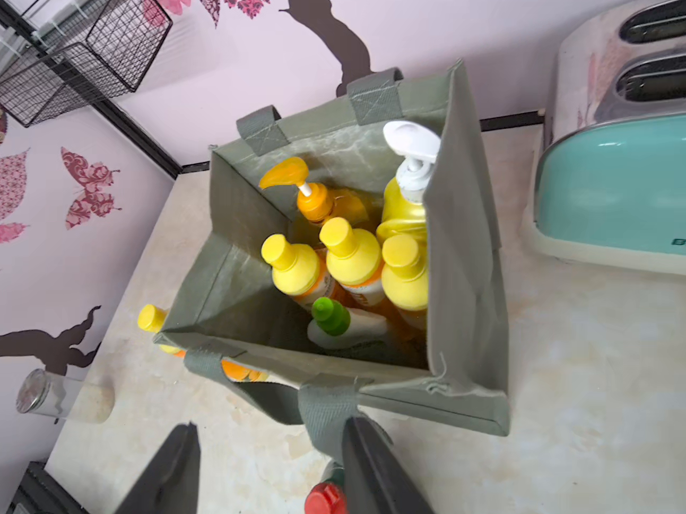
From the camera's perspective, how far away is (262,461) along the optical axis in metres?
0.507

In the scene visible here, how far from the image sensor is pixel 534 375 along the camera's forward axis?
449mm

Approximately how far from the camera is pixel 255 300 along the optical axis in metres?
0.382

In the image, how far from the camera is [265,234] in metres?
0.392

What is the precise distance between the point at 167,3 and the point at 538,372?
28.59 inches

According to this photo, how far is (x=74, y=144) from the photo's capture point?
70.9cm

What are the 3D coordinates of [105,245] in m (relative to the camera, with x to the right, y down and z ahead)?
(-0.593, -0.027, 0.794)

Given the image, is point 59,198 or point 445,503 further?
point 59,198

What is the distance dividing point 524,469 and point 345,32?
1.879ft

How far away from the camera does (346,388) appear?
214 mm

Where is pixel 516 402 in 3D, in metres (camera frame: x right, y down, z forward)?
(0.181, 0.147, 0.443)

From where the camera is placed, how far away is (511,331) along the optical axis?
18.62 inches

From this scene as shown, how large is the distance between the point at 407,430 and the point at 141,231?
789 mm

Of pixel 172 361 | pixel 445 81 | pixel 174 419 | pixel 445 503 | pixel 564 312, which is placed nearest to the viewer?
pixel 445 81

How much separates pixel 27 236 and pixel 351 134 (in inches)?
28.92

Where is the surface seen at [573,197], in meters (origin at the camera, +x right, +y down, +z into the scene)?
(0.216, -0.055, 0.396)

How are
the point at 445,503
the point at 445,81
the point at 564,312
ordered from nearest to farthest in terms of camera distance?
the point at 445,81, the point at 445,503, the point at 564,312

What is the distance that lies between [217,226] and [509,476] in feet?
1.253

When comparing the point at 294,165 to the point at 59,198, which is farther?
the point at 59,198

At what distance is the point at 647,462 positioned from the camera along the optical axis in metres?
0.393

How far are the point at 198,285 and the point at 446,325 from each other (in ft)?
0.713

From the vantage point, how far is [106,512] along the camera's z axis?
21.98 inches

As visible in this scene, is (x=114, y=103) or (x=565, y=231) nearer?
(x=565, y=231)
